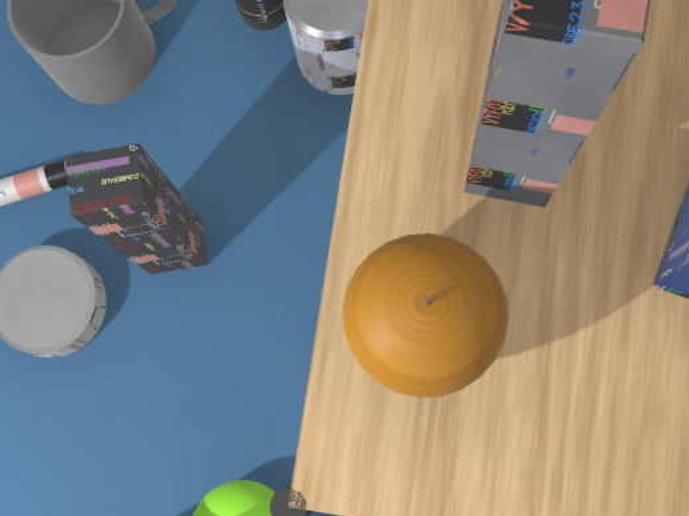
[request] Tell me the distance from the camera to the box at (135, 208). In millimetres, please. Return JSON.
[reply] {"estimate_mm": 549}
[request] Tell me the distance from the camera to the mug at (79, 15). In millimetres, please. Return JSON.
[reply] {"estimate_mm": 770}
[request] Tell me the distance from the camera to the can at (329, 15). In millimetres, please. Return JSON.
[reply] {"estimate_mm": 641}
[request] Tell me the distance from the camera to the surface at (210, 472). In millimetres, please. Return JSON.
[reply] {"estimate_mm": 686}
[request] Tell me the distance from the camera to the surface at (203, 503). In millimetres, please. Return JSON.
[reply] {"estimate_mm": 633}
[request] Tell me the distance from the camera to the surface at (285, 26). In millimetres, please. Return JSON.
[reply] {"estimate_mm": 761}
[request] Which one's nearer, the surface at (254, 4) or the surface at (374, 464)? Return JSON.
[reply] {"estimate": "surface at (374, 464)"}
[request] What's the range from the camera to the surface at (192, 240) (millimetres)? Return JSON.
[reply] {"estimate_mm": 673}
